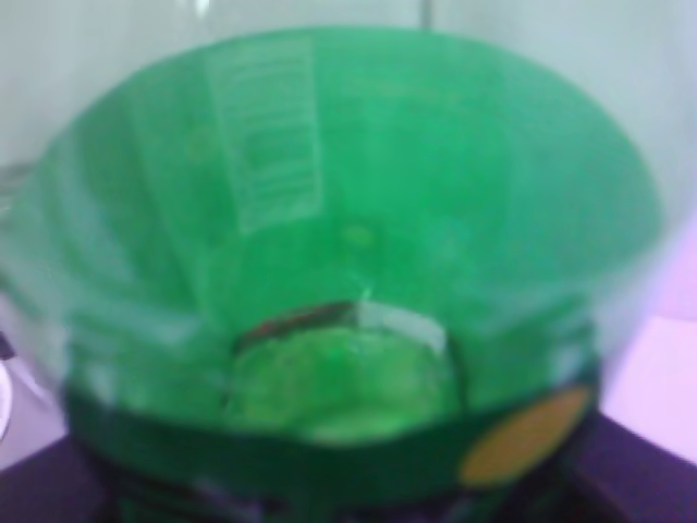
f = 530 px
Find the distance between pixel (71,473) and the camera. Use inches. 2.5in.
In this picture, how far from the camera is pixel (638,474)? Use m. 0.062m.
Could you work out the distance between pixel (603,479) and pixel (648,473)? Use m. 0.006m.
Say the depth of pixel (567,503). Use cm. 5.8cm.
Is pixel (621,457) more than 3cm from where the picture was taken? Yes.
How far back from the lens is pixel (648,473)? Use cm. 6.3cm.
